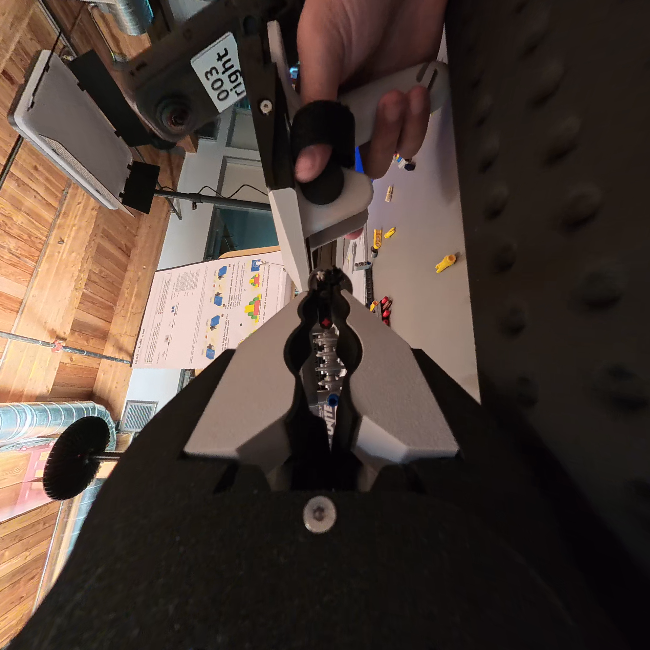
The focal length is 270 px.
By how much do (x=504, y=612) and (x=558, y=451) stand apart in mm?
44

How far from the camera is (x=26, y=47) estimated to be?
8.069 feet

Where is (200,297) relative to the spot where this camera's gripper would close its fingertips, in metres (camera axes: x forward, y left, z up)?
(0.545, 0.318, 0.055)

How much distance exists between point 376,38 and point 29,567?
500.3 cm

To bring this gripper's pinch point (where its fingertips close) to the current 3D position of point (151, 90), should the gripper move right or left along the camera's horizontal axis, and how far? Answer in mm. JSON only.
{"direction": "left", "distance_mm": 104}

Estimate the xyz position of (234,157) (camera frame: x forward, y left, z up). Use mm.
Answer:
(4824, 1596, 2968)

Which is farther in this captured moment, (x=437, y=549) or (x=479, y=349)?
(x=479, y=349)

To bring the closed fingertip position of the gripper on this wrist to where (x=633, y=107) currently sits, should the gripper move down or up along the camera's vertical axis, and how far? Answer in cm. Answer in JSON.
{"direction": "up", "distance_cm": 3.1}

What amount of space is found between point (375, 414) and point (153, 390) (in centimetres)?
445.7

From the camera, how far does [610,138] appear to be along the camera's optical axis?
62 millimetres

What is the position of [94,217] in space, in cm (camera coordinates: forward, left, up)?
(293.5, 247.6, 116.0)

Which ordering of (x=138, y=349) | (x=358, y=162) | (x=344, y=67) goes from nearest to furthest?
1. (x=344, y=67)
2. (x=358, y=162)
3. (x=138, y=349)

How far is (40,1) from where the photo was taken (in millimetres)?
2004

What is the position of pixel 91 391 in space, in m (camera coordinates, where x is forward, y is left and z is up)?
(3.552, 3.040, -0.871)

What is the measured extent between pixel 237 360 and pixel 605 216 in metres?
0.10

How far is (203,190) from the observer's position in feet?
15.00

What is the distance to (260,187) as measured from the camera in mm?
4848

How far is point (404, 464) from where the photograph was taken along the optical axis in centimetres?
6.3

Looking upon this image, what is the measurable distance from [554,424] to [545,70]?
0.335 feet

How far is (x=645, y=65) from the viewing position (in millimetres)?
56

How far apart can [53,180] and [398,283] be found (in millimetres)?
4123

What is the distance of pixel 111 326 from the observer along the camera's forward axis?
3.82 meters

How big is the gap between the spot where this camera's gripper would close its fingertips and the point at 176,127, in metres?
0.17

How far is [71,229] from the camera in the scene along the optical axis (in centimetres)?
286.1

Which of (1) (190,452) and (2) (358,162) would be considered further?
(2) (358,162)

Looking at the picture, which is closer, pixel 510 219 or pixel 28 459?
pixel 510 219

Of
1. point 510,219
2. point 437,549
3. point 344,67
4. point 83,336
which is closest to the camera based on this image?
point 437,549
